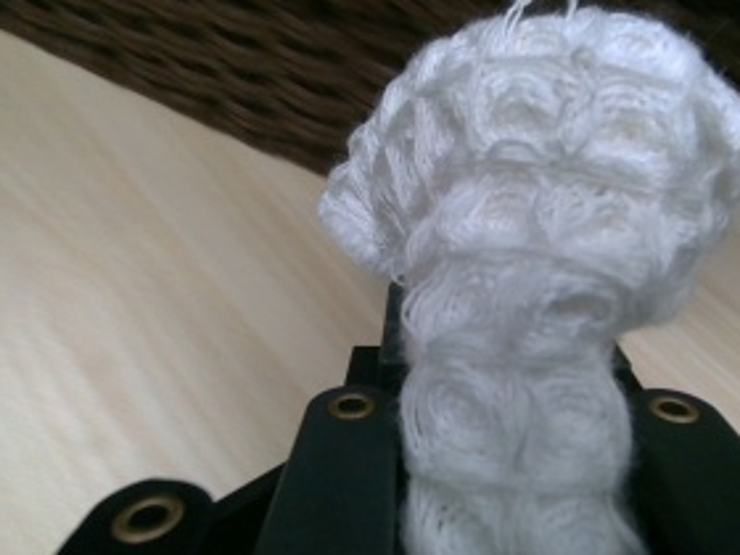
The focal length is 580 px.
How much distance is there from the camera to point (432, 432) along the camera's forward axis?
0.219ft

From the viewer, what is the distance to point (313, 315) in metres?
0.164

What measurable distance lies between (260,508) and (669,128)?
0.214ft

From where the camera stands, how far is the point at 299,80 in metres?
0.151

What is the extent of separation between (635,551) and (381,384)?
39 millimetres

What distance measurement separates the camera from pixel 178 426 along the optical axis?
0.149 metres

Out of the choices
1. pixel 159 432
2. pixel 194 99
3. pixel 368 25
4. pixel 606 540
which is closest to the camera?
pixel 606 540

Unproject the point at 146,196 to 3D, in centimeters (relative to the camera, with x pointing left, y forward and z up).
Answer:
(6.6, 17.7, 2.4)

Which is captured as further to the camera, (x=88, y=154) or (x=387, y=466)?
(x=88, y=154)

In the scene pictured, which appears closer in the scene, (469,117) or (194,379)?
(469,117)

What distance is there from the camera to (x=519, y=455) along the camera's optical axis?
6.3 centimetres

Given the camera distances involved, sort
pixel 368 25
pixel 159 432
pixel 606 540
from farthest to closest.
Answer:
pixel 159 432
pixel 368 25
pixel 606 540

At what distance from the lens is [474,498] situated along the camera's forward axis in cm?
6.3

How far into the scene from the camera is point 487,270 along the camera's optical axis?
0.222 ft

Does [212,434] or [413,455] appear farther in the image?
[212,434]

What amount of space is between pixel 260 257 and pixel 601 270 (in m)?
0.122

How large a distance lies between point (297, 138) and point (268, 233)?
0.097 ft

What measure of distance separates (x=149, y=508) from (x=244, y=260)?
0.363 feet

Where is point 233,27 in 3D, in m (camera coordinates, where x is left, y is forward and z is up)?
(0.034, 0.147, 0.063)

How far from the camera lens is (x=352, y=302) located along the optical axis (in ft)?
0.545

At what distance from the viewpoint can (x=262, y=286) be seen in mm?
167

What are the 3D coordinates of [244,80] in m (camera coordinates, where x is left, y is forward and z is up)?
(0.034, 0.162, 0.055)

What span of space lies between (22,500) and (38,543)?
0.011 meters
